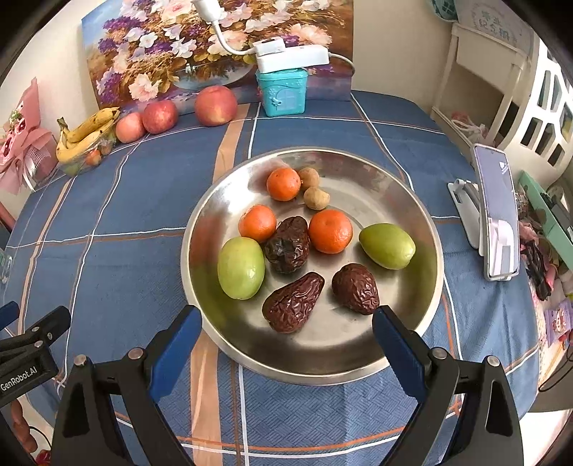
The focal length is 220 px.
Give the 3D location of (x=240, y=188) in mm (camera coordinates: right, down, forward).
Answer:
(-49, -62, 224)

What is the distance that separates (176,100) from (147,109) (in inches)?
2.86

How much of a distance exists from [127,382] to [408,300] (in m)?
0.196

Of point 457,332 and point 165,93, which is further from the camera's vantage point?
point 165,93

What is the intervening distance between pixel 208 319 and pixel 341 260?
12.5 cm

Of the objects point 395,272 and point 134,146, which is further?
point 134,146

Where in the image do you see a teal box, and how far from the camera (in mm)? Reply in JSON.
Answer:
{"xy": [282, 91], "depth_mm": 293}

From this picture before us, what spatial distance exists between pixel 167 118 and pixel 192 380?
1.376ft

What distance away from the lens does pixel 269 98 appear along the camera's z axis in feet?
0.991

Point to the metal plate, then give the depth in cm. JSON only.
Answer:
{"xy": [423, 229], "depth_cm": 18.1}

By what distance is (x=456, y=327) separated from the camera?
0.154 meters

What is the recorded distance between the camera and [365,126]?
12.36 inches

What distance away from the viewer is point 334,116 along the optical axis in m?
0.331

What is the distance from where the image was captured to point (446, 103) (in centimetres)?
35.9

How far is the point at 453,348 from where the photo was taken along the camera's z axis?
14.4 centimetres

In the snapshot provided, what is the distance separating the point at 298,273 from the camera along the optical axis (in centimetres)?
19.3

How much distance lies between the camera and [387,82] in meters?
0.380

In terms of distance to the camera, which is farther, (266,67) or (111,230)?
(266,67)

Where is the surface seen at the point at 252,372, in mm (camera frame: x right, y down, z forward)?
(-26, 98, 149)
